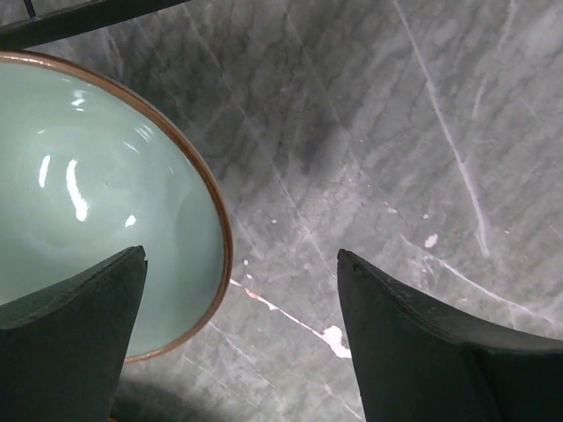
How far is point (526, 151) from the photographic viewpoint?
182 mm

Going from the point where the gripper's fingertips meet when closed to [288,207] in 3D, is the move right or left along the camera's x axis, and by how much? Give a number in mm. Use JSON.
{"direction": "right", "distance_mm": 20}

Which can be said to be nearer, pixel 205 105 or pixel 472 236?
pixel 205 105

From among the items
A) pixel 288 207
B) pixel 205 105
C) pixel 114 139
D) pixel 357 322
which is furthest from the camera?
pixel 288 207

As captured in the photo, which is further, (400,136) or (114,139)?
(400,136)

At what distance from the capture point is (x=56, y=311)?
0.263 feet

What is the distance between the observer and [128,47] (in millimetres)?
152

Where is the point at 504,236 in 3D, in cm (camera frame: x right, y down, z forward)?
(11.4, 1.3, 20.2)

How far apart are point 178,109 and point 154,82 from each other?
1.5 centimetres

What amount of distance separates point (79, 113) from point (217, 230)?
6.7 cm

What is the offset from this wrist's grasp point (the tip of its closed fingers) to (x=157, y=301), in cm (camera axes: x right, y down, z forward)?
(-3.4, 1.9, 0.4)

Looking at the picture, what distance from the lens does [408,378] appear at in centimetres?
8.1

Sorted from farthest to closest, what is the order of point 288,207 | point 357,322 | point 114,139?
point 288,207 → point 114,139 → point 357,322

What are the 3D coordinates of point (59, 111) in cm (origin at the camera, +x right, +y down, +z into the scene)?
(-7.8, -3.5, 12.7)

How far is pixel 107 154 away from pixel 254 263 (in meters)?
0.093

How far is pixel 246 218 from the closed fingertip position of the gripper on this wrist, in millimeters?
44

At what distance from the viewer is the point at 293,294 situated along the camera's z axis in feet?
0.700

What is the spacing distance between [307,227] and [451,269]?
3.27 inches

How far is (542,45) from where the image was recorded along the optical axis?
0.161 meters

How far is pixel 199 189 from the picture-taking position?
4.71 inches

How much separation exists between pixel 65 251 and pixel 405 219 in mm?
160

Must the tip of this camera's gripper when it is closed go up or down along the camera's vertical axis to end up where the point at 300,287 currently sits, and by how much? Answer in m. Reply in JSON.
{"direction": "down", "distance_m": 0.024}

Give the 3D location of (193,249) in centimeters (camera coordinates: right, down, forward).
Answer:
(-3.3, 1.4, 14.2)

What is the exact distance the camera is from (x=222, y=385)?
24.5cm

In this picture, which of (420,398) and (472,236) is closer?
(420,398)

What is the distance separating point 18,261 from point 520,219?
9.22 inches

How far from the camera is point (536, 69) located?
165 mm
